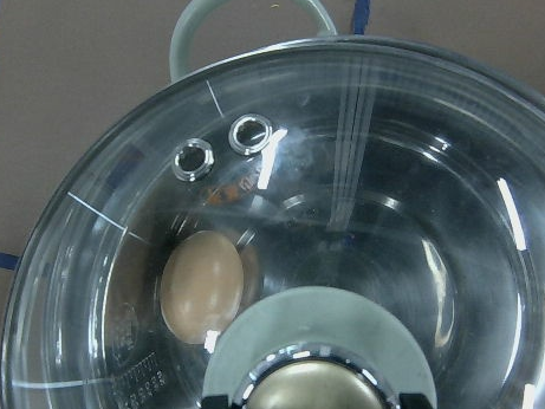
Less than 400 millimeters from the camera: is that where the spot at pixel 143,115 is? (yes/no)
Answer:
yes
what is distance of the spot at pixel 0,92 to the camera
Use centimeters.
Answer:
37 centimeters
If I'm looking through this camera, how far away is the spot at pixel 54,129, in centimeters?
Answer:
36 centimeters
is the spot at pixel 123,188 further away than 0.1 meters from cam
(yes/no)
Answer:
yes
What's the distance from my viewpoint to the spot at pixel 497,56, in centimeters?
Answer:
33 centimeters
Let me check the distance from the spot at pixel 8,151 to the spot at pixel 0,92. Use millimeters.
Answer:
40 millimeters
